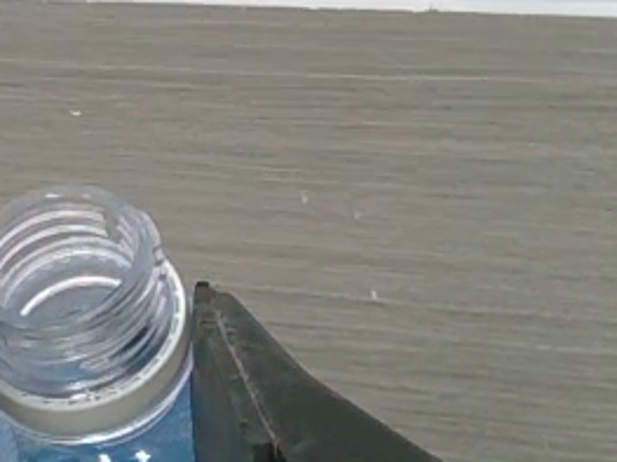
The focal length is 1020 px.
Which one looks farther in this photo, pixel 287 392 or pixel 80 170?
pixel 80 170

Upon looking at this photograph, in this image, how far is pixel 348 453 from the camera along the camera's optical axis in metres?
0.09

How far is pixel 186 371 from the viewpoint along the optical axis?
149 millimetres

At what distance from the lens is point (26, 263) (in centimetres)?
14.5

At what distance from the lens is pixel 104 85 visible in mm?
438

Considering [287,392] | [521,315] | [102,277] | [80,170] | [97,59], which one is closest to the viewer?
[287,392]

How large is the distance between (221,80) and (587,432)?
20.1 centimetres

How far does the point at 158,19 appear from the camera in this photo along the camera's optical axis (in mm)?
461

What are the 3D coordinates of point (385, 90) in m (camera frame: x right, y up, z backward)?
(0.029, 0.058, -0.427)

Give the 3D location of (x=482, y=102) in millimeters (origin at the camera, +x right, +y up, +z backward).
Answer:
(66, 51, -421)

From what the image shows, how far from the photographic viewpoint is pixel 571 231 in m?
0.38

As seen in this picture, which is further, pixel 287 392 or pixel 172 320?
pixel 172 320

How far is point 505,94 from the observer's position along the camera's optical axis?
0.42 metres

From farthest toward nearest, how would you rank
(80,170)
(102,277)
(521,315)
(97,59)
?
1. (97,59)
2. (80,170)
3. (521,315)
4. (102,277)

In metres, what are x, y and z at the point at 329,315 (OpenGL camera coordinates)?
(0.005, -0.029, -0.366)

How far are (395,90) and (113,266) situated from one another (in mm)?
294

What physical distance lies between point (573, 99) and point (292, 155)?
0.11 meters

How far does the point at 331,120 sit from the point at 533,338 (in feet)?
0.39

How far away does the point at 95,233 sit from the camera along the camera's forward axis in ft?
0.48

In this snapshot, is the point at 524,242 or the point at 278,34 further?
the point at 278,34

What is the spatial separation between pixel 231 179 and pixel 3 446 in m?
0.26

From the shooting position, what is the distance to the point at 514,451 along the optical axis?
1.100ft

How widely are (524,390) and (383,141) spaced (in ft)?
0.38
